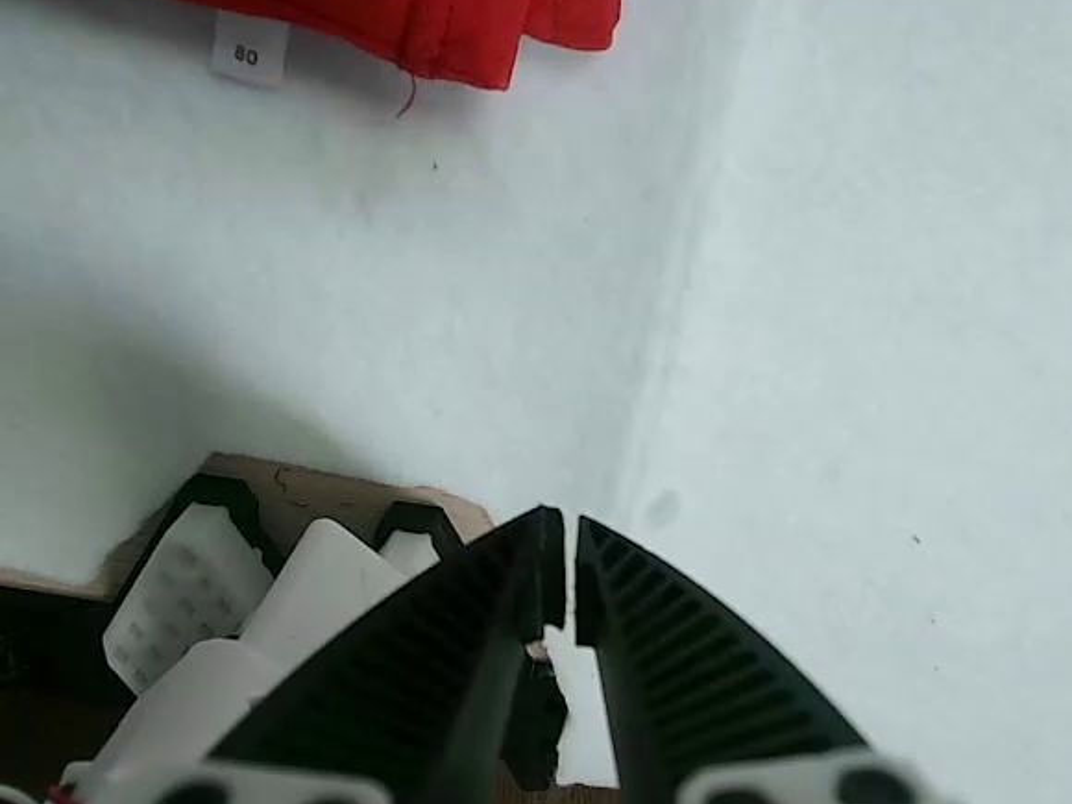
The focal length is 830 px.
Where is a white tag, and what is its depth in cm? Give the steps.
Pixel: (248, 41)
Edge pixels: (213, 44), (284, 54)
Size in pixels = sqrt((284 - 213)^2 + (54 - 44)^2) = 72 px
Actual size ≈ 1.5 cm
Depth = focal length * actual size / size in pixels = 830 * 1.5 / 72 = 17.3 cm
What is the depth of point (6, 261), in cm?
19.8
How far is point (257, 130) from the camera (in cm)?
18.1
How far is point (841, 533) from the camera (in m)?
0.220
